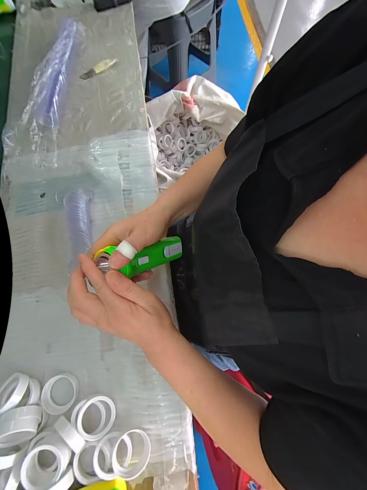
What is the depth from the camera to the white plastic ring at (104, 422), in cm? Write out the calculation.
Edges: (95, 396), (95, 441)
Actual size parallel to the image plane ≈ 6.8 cm
Size in pixels = 441 − 396 = 45 px
Focal length ≈ 200 px
Depth = focal length × actual size / size in pixels = 200 × 6.8 / 45 = 30.2 cm
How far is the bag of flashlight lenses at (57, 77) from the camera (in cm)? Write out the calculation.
Edges: (67, 19), (35, 151)
Actual size parallel to the image plane ≈ 28.3 cm
Size in pixels = √((67 − 35)² + (151 − 19)²) = 136 px
Depth = focal length × actual size / size in pixels = 200 × 28.3 / 136 = 41.6 cm
